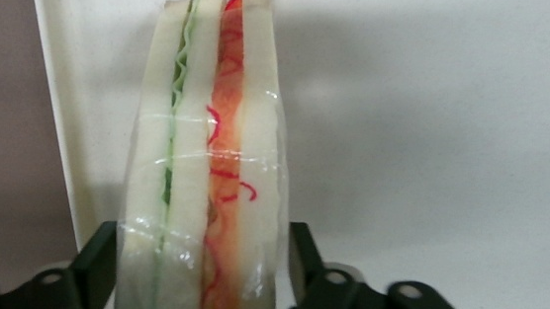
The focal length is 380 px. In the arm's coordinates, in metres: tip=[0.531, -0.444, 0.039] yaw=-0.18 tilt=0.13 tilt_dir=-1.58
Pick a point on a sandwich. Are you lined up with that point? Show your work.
Sandwich: pixel (209, 156)
Where the gripper would land: (210, 190)
Offset right in the picture ≈ 0.003 m
Offset up in the picture ≈ 0.051 m
Picture right, in the arm's axes = (cos(yaw), sin(yaw)) = (cos(-0.18), sin(-0.18)) = (0.984, -0.179)
Picture up, in the arm's axes = (-sin(yaw), cos(yaw)) = (0.179, 0.984)
Move = offset right · picture right + offset up · picture up = 0.003 · (0.984, -0.179) + 0.051 · (0.179, 0.984) = (0.012, 0.050) m
New position = tip + move = (0.531, -0.444) + (0.012, 0.050) = (0.543, -0.394) m
Distance to move = √(0.012² + 0.050²) = 0.051 m
Lined up (within 0.02 m)? 0.051 ≥ 0.02, so no
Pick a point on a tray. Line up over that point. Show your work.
Tray: pixel (411, 19)
Where the gripper would land: (210, 190)
Offset right in the picture ≈ 0.094 m
Offset up in the picture ≈ 0.087 m
Picture right, in the arm's axes = (cos(yaw), sin(yaw)) = (cos(-0.18), sin(-0.18)) = (0.984, -0.179)
Picture up, in the arm's axes = (-sin(yaw), cos(yaw)) = (0.179, 0.984)
Move = offset right · picture right + offset up · picture up = 0.094 · (0.984, -0.179) + 0.087 · (0.179, 0.984) = (0.108, 0.069) m
New position = tip + move = (0.531, -0.444) + (0.108, 0.069) = (0.639, -0.375) m
Distance to move = √(0.108² + 0.069²) = 0.128 m
Already lined up (within 0.02 m)? 0.128 ≥ 0.02, so no
